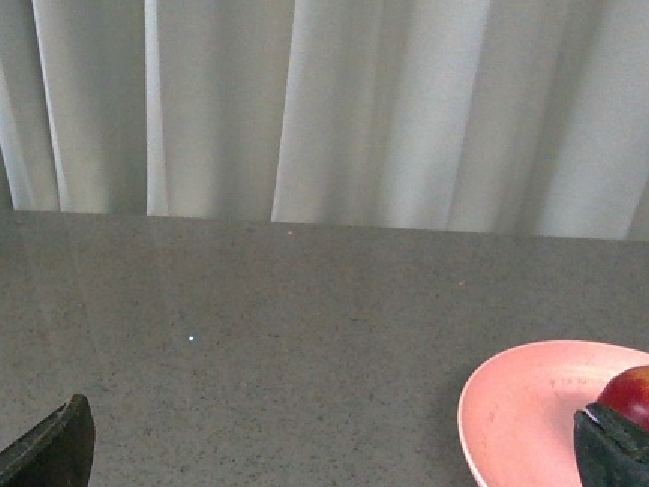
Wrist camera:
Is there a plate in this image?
Yep.
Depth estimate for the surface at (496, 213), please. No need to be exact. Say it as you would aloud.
Seventy-two centimetres.
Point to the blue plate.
Not in this picture.
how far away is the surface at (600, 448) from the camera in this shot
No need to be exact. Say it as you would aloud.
Nine centimetres.
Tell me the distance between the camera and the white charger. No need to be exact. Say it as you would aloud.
Can't see any white charger.
